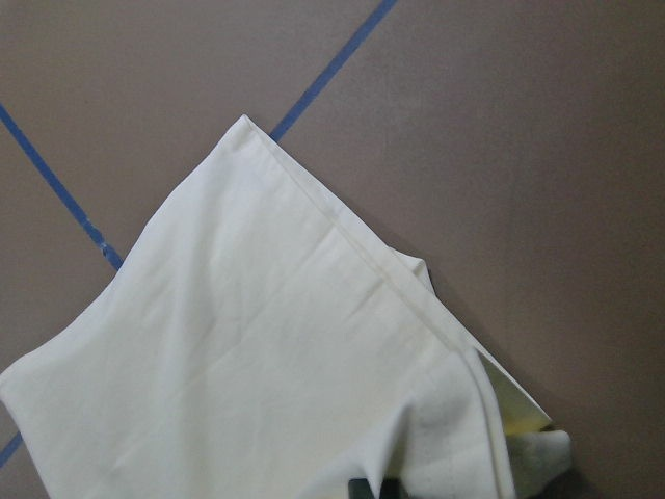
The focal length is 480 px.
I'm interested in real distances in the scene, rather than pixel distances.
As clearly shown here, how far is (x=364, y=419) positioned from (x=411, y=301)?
0.08m

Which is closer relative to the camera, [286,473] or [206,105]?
[286,473]

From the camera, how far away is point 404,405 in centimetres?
17.4

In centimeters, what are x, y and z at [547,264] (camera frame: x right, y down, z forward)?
(12.8, 1.0, 29.0)

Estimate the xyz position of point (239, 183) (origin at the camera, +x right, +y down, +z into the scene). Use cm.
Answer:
(-7.3, -5.0, 37.0)

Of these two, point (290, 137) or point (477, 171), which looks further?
point (290, 137)

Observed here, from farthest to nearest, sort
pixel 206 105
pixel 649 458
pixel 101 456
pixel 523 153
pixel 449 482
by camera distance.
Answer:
pixel 206 105 > pixel 101 456 > pixel 523 153 > pixel 649 458 > pixel 449 482

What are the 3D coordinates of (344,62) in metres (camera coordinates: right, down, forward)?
(0.008, -0.141, 0.365)

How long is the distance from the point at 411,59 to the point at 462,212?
121 millimetres

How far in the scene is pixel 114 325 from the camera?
381 mm

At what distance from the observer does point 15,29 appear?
1.678 ft

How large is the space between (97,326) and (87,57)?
0.26 metres

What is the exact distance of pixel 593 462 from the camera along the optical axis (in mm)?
262

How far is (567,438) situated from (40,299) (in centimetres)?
42.4

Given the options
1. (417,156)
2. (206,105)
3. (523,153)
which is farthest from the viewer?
(206,105)

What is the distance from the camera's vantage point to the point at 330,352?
320 mm

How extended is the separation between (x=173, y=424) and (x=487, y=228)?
0.849 feet

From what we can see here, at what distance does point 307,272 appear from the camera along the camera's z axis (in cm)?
33.8

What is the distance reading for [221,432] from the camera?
332mm

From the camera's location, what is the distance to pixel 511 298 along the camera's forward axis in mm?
292

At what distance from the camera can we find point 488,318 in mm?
294

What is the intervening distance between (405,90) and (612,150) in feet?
0.46

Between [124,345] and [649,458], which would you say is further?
[124,345]
